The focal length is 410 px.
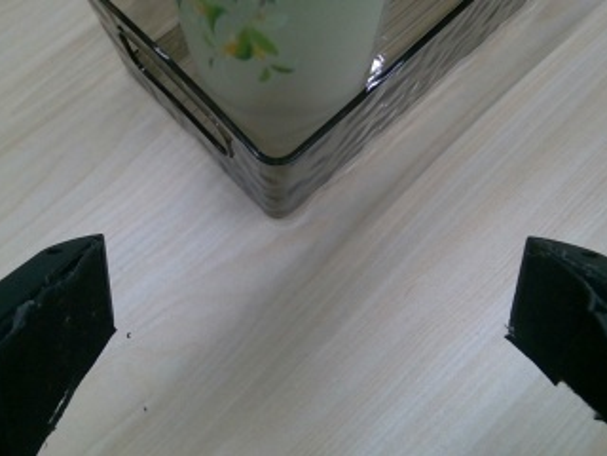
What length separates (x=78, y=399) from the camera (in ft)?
0.661

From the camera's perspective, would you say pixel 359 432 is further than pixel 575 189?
No

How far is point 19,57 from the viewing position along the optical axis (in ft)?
0.850

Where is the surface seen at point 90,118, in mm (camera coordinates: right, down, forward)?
(-135, -69, 248)

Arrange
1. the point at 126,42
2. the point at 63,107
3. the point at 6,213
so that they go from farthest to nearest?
the point at 63,107 > the point at 6,213 > the point at 126,42

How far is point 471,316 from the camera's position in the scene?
22.2 cm

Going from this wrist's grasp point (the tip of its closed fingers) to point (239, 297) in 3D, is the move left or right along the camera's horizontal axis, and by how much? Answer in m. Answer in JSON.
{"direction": "left", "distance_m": 0.036}

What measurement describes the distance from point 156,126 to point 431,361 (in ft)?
0.679

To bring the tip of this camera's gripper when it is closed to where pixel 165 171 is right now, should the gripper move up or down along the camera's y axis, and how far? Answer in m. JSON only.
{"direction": "up", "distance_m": 0.040}

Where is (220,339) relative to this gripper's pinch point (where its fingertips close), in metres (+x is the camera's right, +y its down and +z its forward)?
(-0.045, 0.052, 0.101)

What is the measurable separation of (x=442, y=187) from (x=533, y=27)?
0.131m

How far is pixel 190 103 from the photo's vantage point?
189 millimetres

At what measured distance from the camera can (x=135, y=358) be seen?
20.9 cm

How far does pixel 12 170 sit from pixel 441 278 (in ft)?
0.852

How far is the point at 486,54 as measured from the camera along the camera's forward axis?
270 mm

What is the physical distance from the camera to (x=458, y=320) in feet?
0.727

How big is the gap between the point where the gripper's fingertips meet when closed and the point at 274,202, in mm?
95

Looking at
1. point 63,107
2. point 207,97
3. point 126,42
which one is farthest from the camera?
point 63,107

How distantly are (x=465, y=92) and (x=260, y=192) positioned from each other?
0.150 m

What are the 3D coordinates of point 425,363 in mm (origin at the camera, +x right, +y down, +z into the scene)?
(62, 69, 215)

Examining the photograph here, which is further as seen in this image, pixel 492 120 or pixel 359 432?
pixel 492 120

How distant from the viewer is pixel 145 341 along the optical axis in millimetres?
212

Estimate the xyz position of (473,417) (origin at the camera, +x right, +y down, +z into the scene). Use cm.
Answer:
(8.3, 9.3, 20.9)

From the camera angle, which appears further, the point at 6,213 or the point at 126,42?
the point at 6,213

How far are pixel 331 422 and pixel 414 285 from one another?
0.271 feet

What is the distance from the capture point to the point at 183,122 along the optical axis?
0.762 feet
